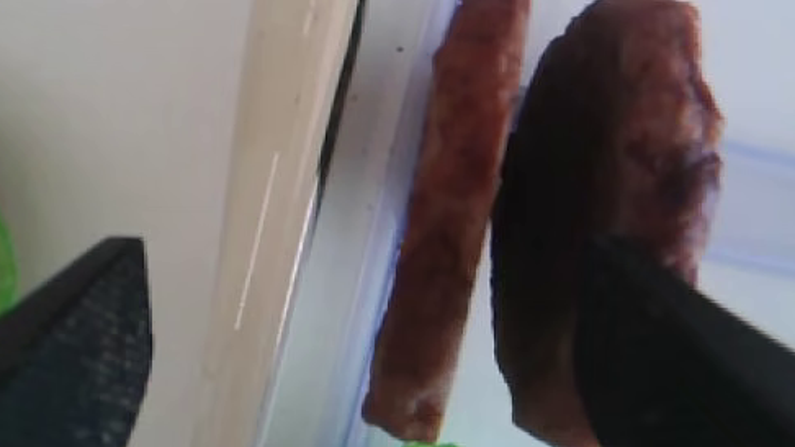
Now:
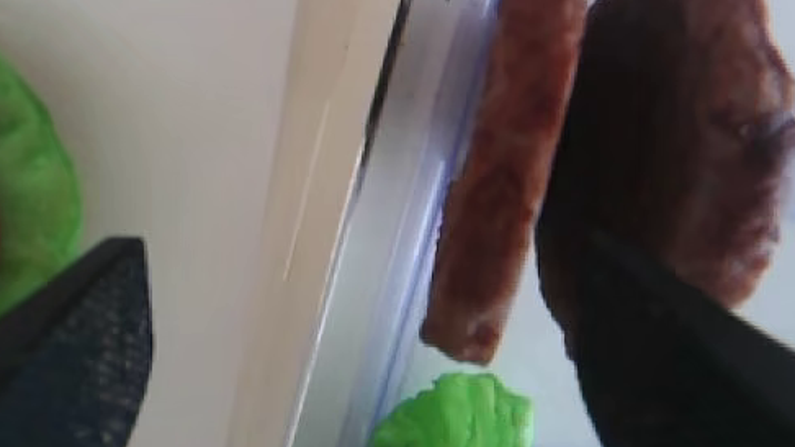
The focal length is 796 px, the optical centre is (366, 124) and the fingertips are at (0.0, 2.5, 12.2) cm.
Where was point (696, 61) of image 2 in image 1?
[625, 97]
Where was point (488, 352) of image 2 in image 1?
[432, 431]
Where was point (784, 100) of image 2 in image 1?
[706, 135]
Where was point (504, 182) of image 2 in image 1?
[440, 249]
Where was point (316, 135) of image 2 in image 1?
[263, 195]
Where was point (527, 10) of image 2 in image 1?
[461, 65]
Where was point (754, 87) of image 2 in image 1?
[673, 119]
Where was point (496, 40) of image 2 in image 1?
[431, 96]
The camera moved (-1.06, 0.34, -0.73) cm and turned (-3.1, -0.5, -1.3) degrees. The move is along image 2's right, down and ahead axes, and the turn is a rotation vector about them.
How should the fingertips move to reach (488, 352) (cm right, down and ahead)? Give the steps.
In image 1: (432, 431)
Lens distortion: small
Corrected for the turn = (432, 431) rotated by (3.1, 0.5, 1.3) degrees = (431, 384)
Disparity in x = 431 - 488 = -57 px
Pixels from centre = 431 - 366 = 65 px
Depth = (focal length * move right - pixels from centre * move ahead) / disparity = (796 * (-1.06) - 65 * (-0.73)) / (-57) = (-843.76 - (-47.45)) / (-57) = -796.31 / (-57) = 14.0 cm
Right of the camera = (x - centre x) * depth / focal length = (488 - 366) * 14.0 / 796 = 2.1 cm
Down from the camera = (y - centre y) * depth / focal length = (352 - 124) * 14.0 / 796 = 4.0 cm
Offset = (right, down, depth) - fingertips = (2.1, 4.0, 14.0) - (0.0, 2.5, 12.2) = (2.1, 1.5, 1.8) cm
Would closing now pinch that exact spot? no
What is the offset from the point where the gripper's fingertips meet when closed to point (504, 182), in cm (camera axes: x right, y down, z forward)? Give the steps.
In image 1: (440, 249)
Lens distortion: small
Corrected for the turn = (440, 249) rotated by (3.1, 0.5, 1.3) degrees = (444, 207)
Disparity in x = 444 - 504 = -60 px
Pixels from centre = 444 - 366 = 78 px
Depth = (focal length * move right - pixels from centre * move ahead) / disparity = (796 * (-1.06) - 78 * (-0.73)) / (-60) = (-843.76 - (-56.94)) / (-60) = -786.82 / (-60) = 13.1 cm
Right of the camera = (x - centre x) * depth / focal length = (504 - 366) * 13.1 / 796 = 2.3 cm
Down from the camera = (y - centre y) * depth / focal length = (182 - 124) * 13.1 / 796 = 1.0 cm
Offset = (right, down, depth) - fingertips = (2.3, 1.0, 13.1) - (0.0, 2.5, 12.2) = (2.3, -1.5, 0.9) cm
Would closing now pinch that exact spot? maybe
